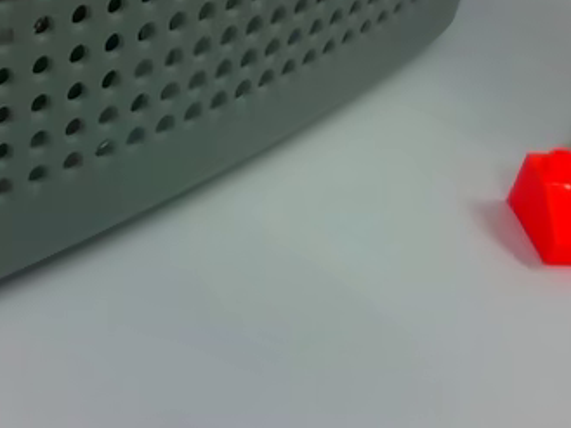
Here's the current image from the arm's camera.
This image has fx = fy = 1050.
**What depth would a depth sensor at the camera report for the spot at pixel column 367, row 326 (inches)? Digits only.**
11.5

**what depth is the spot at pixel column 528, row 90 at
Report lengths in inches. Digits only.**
16.1

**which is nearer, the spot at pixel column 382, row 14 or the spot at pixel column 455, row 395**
spot at pixel column 455, row 395

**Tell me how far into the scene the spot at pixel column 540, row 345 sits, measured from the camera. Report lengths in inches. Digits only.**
11.8

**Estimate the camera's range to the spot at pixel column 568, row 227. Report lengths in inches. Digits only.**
12.8

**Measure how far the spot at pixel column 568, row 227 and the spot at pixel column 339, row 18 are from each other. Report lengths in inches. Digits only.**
3.6

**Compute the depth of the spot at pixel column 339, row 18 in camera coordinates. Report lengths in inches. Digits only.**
12.8

